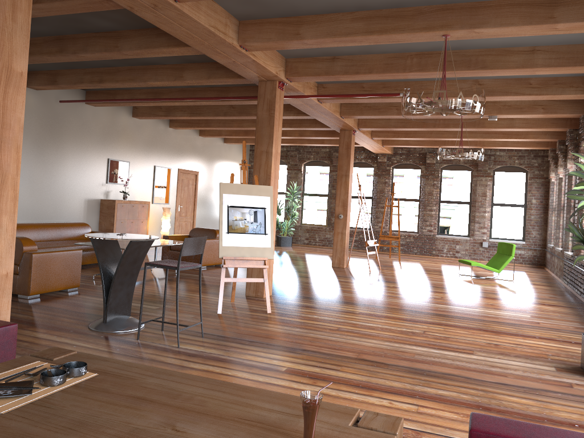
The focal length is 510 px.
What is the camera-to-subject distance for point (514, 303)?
798cm

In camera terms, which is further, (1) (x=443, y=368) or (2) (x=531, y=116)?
(2) (x=531, y=116)

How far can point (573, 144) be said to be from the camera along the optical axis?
972 centimetres

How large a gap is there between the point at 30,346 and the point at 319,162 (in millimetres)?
13060

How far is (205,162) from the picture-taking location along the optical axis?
580 inches

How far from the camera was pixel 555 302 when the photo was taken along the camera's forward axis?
8281mm

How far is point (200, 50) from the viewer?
5.93 m

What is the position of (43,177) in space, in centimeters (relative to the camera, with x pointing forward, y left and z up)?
(938, 461, 33)

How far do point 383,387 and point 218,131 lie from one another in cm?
1116

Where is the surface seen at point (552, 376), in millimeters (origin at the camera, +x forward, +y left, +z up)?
(4341, -2237, -1555)

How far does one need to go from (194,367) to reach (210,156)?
448 inches

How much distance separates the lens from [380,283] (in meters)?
9.27

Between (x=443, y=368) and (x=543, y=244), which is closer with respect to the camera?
(x=443, y=368)

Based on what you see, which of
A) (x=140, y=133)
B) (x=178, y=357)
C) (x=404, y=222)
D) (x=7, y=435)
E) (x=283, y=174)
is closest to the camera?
(x=7, y=435)

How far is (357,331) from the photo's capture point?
18.2 ft

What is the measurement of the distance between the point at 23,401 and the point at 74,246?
7459 mm

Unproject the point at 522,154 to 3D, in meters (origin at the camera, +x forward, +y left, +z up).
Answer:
(14.42, -6.58, 1.16)

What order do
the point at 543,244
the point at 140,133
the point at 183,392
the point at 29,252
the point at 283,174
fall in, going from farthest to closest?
the point at 283,174 > the point at 543,244 > the point at 140,133 > the point at 29,252 > the point at 183,392

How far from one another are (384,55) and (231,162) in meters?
10.2

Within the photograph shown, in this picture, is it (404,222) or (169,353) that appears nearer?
(169,353)

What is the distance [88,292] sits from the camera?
22.1ft

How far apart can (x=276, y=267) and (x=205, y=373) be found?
670 cm

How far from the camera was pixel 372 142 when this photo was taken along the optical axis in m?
13.1
